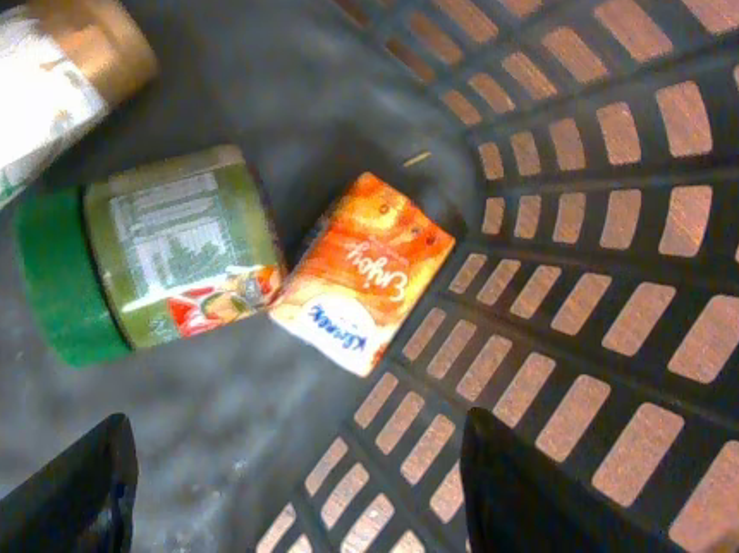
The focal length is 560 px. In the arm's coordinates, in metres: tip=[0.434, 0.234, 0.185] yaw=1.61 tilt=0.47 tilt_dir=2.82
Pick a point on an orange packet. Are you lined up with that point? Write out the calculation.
Orange packet: at (378, 251)
Where the gripper would land: (243, 328)
Gap right in the image ≈ 0.059 m
Gap up in the image ≈ 0.029 m
Image right, in the arm's axes = (cos(yaw), sin(yaw)) = (cos(1.61), sin(1.61)) = (-0.039, 0.999)
Image up, in the arm's axes = (-sin(yaw), cos(yaw)) = (-0.999, -0.039)
Move = gap right × image right + gap up × image up = 0.059 × (-0.039, 0.999) + 0.029 × (-0.999, -0.039) = (-0.031, 0.058) m
Target = tip + move = (0.434, 0.234) + (-0.031, 0.058) = (0.403, 0.292) m
Length of the move = √((-0.031)² + 0.058²) = 0.066 m
Lined up (within 0.02 m)? 0.066 ≥ 0.02, so no
